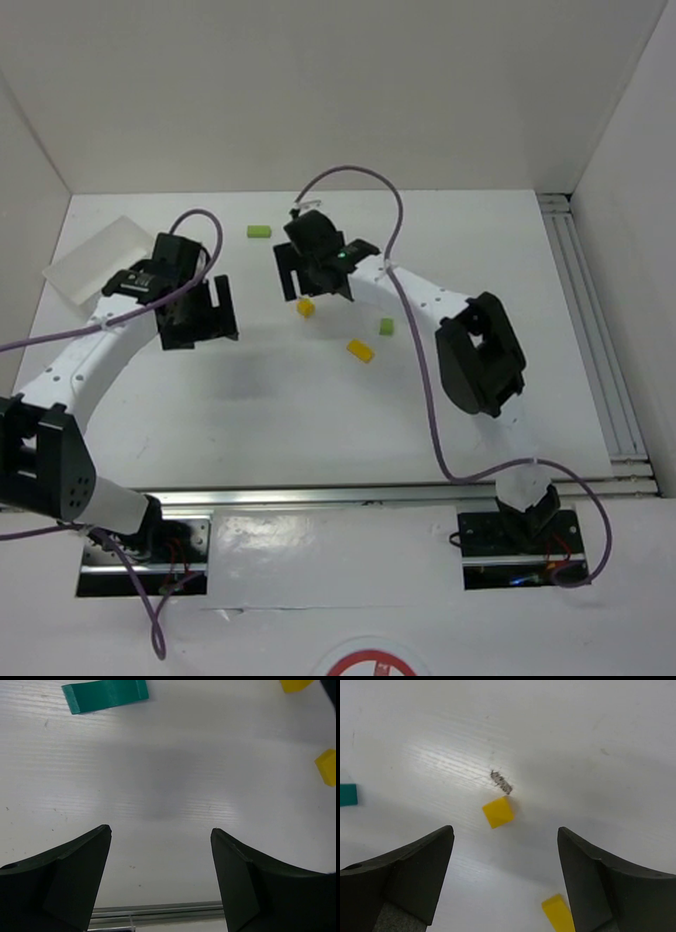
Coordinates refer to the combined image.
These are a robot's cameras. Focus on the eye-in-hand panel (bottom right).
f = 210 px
What depth would a depth sensor at the camera report for the small yellow wooden cube at 498,811, in cm? Digits only.
20.8
How do the spot at pixel 509,916 and the spot at pixel 622,713 compare, which is closer to the camera?
spot at pixel 622,713
How far do you reckon the small yellow wooden cube at 498,811 is from the spot at pixel 386,735, in cm? Digits only.
15.3
What is the distance between the camera and the spot at pixel 477,797, in cm? Digits only.
23.1
Find the distance between the spot at pixel 540,841 and the camera. Use cm. Digits only.
23.3
How long would a straight line from the spot at pixel 540,841 to the spot at pixel 622,713 be, in cm? Digits only.
16.2
